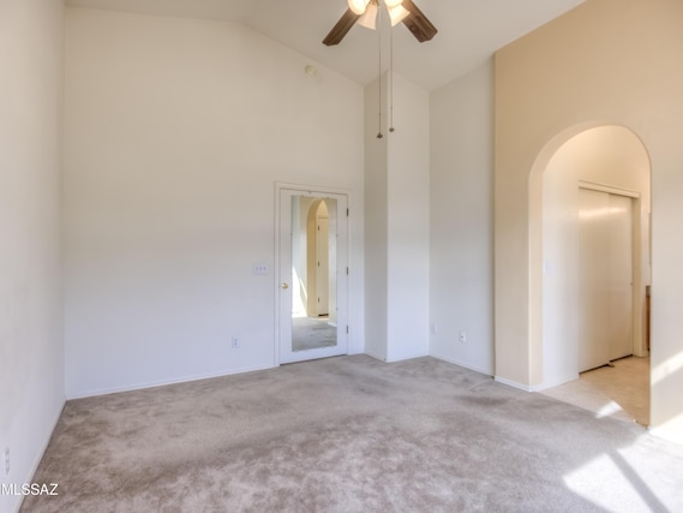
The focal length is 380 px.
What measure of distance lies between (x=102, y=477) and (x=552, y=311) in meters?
3.99

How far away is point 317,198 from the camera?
15.5 ft

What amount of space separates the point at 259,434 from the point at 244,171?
272 cm

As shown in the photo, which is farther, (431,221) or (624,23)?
(431,221)

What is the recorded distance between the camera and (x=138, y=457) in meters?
2.48

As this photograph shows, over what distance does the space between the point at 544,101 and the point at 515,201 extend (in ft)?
3.01

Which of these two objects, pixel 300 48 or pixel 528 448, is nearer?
pixel 528 448

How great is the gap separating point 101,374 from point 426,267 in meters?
3.76

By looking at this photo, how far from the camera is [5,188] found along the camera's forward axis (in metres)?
1.85

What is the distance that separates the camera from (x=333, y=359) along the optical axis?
470 centimetres

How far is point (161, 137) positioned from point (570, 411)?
456cm

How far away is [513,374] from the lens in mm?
3768

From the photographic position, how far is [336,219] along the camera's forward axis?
4.83m

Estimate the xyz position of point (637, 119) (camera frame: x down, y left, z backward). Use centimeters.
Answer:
(-102, -220, -283)

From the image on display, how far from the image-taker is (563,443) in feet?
8.67

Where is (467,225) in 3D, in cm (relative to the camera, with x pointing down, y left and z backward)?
(-36, -145, -436)

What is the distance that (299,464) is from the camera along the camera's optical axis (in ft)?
7.81

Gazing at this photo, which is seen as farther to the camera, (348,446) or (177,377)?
(177,377)

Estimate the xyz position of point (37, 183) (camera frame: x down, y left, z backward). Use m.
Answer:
(-0.49, 2.03, -2.49)

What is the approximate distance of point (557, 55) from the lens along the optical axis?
335 centimetres

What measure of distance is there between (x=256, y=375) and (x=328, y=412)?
126cm

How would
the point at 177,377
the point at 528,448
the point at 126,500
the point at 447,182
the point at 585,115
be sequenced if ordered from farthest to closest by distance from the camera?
1. the point at 447,182
2. the point at 177,377
3. the point at 585,115
4. the point at 528,448
5. the point at 126,500

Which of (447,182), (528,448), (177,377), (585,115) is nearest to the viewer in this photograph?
(528,448)
